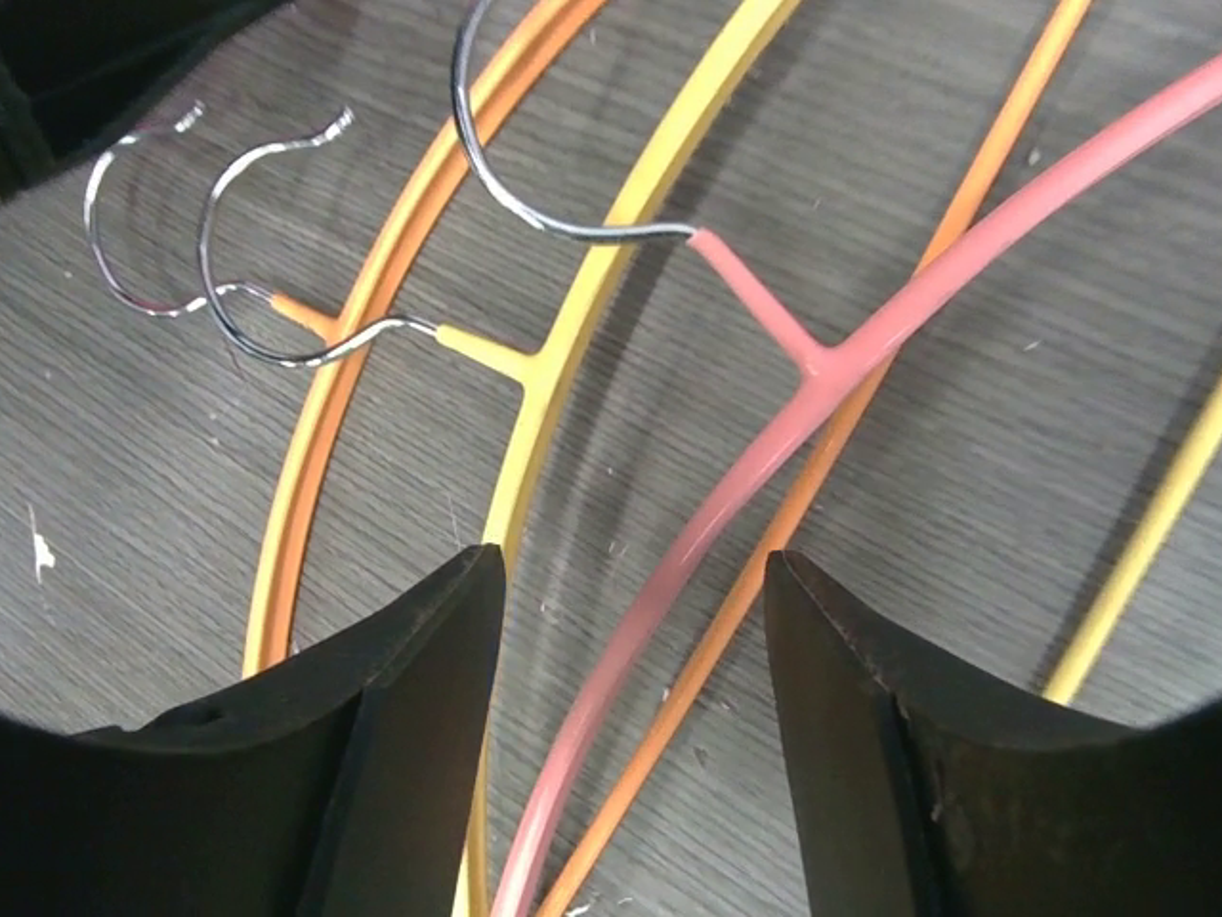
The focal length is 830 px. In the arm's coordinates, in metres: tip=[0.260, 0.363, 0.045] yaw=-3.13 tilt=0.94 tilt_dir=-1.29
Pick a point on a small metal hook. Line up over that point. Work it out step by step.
Small metal hook: pixel (180, 125)
Going straight down, the gripper lands at: (649, 562)
Gap right in the image: about -0.139 m
Gap up in the image: about 0.112 m
Image right, in the arm's axes = (cos(yaw), sin(yaw)) = (cos(-3.13), sin(-3.13)) = (-1.000, -0.012)
Image up, in the arm's axes = (-sin(yaw), cos(yaw)) = (0.012, -1.000)
Move = gap right * image right + gap up * image up = -0.139 * (-1.000, -0.012) + 0.112 * (0.012, -1.000) = (0.140, -0.110) m
Goal = tip + move = (0.260, 0.363) + (0.140, -0.110) = (0.400, 0.253) m
Distance to move = sqrt(0.140^2 + (-0.110)^2) = 0.178 m
Already lined up (within 0.02 m)? 0.178 >= 0.02, so no
